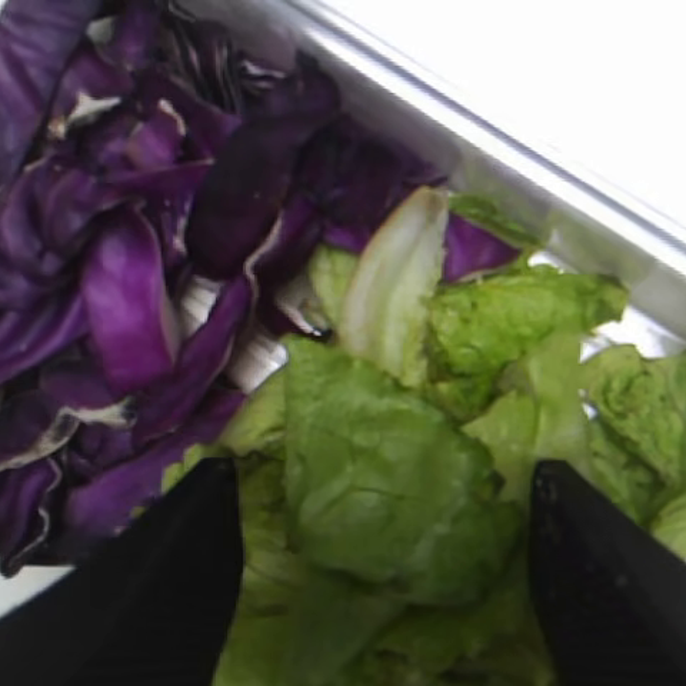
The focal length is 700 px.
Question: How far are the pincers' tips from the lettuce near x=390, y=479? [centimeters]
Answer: 0.6

